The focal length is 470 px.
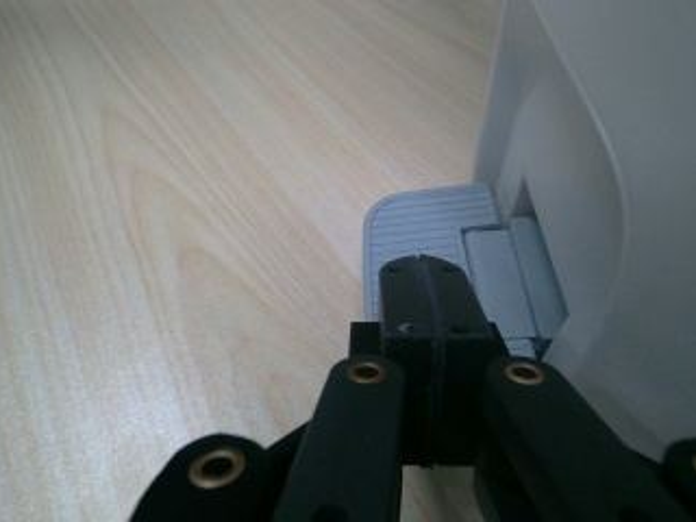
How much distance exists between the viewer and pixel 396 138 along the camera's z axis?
175mm

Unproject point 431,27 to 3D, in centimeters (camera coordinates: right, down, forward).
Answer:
(4.1, -11.4, 22.8)

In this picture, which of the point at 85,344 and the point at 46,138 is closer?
the point at 85,344

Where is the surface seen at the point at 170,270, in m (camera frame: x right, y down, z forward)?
(-0.051, 0.003, 0.139)

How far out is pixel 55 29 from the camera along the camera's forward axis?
226 millimetres

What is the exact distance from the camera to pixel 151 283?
137 mm

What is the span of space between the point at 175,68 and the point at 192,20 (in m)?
0.043

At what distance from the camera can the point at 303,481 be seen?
0.051 meters

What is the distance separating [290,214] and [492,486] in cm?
10.5

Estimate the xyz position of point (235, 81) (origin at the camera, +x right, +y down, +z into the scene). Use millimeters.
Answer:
(-47, -75, 199)

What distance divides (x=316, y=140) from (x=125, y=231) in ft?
0.238

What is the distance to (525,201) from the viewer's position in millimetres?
105

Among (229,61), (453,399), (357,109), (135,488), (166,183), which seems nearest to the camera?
(453,399)

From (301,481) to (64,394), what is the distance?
0.301 feet

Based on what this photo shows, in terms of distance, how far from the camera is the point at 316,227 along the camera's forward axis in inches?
5.87

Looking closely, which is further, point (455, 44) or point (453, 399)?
point (455, 44)

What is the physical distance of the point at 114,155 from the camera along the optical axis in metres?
0.170

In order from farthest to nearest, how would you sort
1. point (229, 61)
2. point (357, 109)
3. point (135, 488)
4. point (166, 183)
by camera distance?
point (229, 61), point (357, 109), point (166, 183), point (135, 488)

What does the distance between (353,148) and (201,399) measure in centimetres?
10.1

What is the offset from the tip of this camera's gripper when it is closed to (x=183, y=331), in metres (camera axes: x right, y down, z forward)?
(-0.057, 0.010, 0.015)

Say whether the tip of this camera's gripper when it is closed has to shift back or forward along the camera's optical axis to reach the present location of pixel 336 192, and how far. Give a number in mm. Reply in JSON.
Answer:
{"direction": "forward", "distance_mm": 47}

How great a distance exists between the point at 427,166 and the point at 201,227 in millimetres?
79

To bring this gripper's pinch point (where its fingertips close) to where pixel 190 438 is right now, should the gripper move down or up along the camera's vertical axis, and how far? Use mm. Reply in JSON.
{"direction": "down", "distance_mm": 32}

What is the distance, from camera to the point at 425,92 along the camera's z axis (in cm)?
19.4

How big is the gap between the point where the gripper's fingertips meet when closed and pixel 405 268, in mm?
16

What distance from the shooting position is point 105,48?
0.215m

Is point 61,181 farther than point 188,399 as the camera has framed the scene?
Yes
